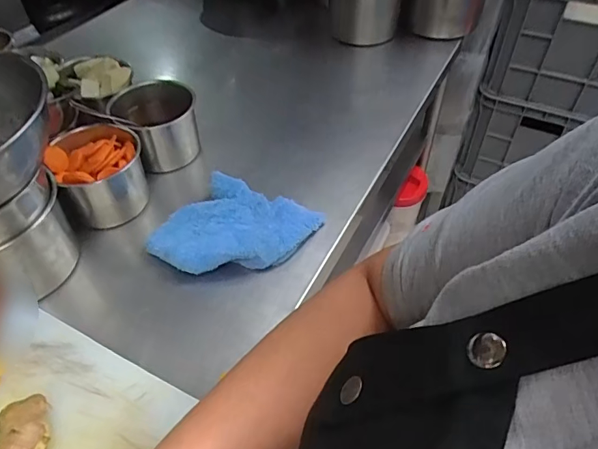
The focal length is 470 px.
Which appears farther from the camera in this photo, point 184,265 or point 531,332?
point 184,265

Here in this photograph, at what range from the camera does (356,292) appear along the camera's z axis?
1.107ft

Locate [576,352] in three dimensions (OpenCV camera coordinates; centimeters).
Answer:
(9.3, 4.3, 15.8)

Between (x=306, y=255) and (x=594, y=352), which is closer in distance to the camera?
(x=594, y=352)

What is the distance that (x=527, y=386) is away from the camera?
16.8 cm

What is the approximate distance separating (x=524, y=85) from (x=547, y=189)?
1189 millimetres

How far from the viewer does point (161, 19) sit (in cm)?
114.5

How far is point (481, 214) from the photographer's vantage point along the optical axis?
251mm

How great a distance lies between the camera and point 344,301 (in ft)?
1.090

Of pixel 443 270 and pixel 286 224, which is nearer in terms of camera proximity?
pixel 443 270

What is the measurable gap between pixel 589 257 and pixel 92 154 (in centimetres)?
54.5

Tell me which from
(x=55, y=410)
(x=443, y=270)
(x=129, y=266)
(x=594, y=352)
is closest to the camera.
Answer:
(x=594, y=352)

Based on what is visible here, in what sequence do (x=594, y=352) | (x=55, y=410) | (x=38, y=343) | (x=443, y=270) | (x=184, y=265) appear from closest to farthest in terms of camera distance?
1. (x=594, y=352)
2. (x=443, y=270)
3. (x=55, y=410)
4. (x=38, y=343)
5. (x=184, y=265)

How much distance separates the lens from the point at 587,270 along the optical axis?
6.63 inches

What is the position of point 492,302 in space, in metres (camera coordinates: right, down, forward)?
(0.079, 0.032, 0.192)

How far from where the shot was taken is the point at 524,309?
0.180 meters

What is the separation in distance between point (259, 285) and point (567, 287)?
39.7 centimetres

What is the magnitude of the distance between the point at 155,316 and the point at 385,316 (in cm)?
31.6

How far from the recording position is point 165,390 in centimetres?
42.8

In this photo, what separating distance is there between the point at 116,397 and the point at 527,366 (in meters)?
0.372

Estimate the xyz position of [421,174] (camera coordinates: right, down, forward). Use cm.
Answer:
(34.0, -13.7, 130.3)

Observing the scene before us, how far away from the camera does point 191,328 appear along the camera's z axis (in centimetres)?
52.8

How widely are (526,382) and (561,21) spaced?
1.256 m
